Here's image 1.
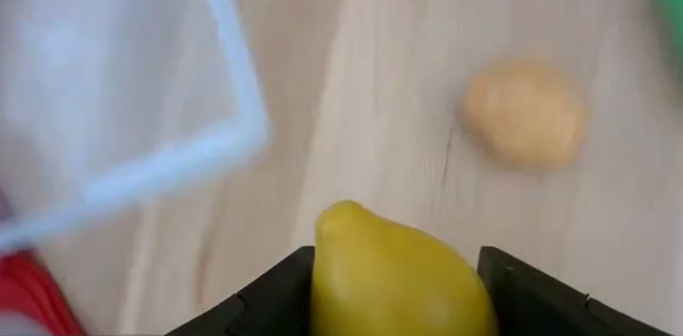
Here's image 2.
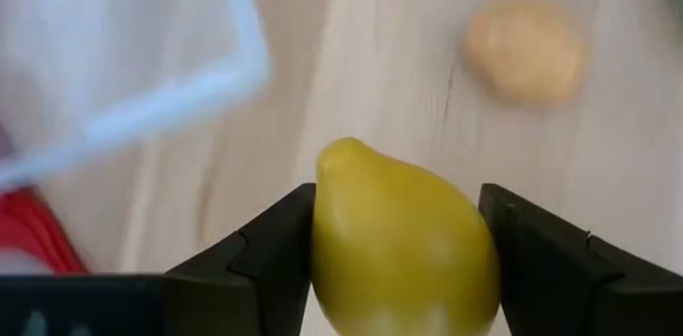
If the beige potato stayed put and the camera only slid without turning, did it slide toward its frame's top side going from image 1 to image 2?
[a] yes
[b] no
[b] no
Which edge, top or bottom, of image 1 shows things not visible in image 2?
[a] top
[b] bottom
[a] top
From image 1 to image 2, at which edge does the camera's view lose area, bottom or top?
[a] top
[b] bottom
[a] top
